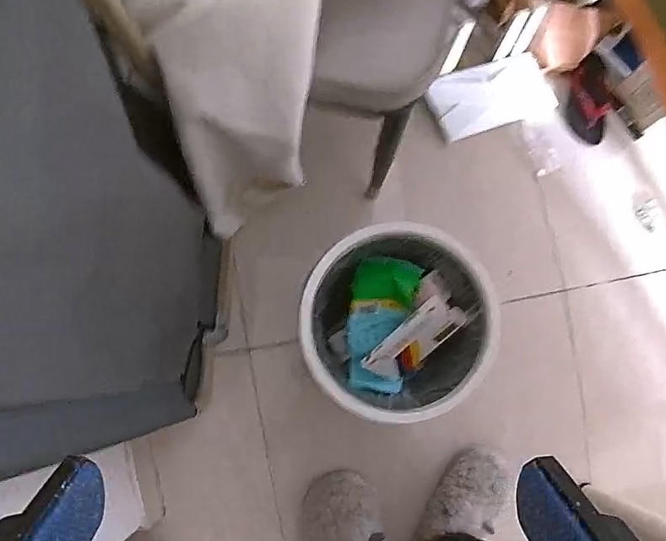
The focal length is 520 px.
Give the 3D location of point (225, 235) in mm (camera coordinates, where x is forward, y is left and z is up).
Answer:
(843, 175, 59)

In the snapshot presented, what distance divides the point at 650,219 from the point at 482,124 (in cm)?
39.5

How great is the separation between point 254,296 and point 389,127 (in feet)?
1.265

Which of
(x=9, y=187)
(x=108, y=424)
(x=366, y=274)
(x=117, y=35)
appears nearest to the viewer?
(x=9, y=187)

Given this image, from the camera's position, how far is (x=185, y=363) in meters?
0.752

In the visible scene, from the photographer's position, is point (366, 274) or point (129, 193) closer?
point (129, 193)

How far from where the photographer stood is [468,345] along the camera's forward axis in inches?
25.70

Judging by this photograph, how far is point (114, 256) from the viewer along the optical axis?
467mm

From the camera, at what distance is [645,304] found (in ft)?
2.882

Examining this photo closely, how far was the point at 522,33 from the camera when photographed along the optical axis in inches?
33.81

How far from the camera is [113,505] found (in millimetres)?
630

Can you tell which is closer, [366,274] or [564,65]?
[366,274]

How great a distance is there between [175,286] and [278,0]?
1.311ft

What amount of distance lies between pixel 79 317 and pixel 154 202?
0.604 feet

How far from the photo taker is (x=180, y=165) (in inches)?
24.70

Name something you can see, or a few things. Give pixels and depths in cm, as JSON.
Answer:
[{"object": "grey folding cot", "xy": [34, 212], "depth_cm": 32.7}, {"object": "white round bin", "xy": [321, 368], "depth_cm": 60.4}, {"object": "green wrapper", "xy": [381, 279], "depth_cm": 67.9}, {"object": "white carton", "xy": [422, 330], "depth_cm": 67.2}, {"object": "teal packet", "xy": [371, 376], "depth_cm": 72.1}]

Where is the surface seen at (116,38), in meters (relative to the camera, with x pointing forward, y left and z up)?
(0.411, 0.193, 0.215)

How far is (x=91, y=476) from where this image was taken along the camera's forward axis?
0.097 metres
